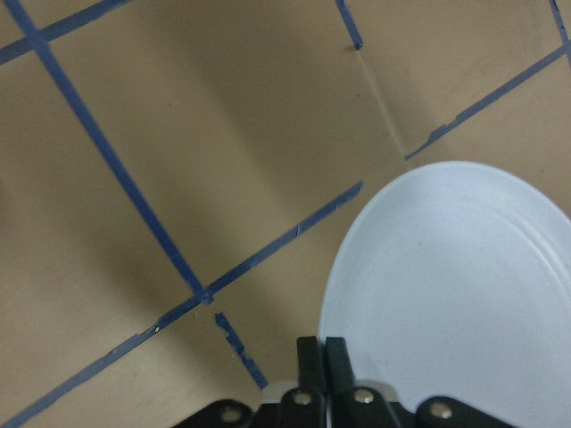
Looking at this photo, is the spot at pixel (318, 239) or the spot at pixel (148, 168) farther from where the picture was taken? Answer in a sentence.
Answer: I'd go with the spot at pixel (318, 239).
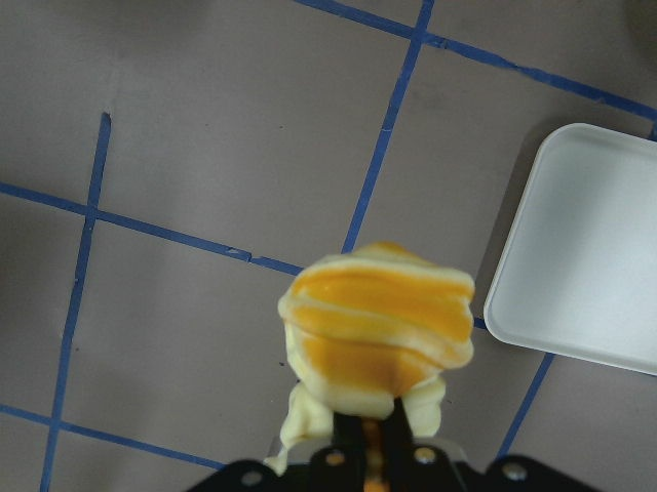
Looking at this photo, is the spot at pixel (342, 259) or the spot at pixel (53, 181) farther from where the picture was taken? Answer in a sentence.
Answer: I'd go with the spot at pixel (53, 181).
